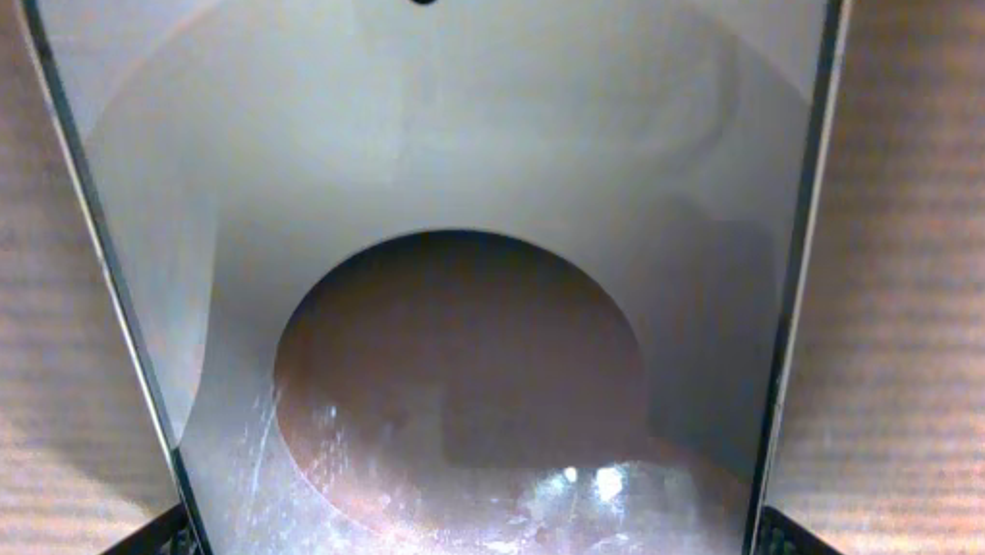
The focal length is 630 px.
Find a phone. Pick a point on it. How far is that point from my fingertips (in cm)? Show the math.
Where the fingertips would meet: at (474, 544), depth ≈ 9.5 cm
Phone: at (447, 182), depth ≈ 7.2 cm
Forward = object depth − fingertip depth = 7.2 − 9.5 = -2.3 cm
Right of the fingertips ≈ -0.3 cm
Down from the fingertips ≈ -5.0 cm
Straight-line distance = √(forward² + right² + down²) = √((-2.3)² + (-0.3)² + (-5.0)²) = 5.5 cm
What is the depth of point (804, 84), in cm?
6.9
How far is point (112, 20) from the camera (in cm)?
6.6
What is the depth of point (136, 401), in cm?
8.6
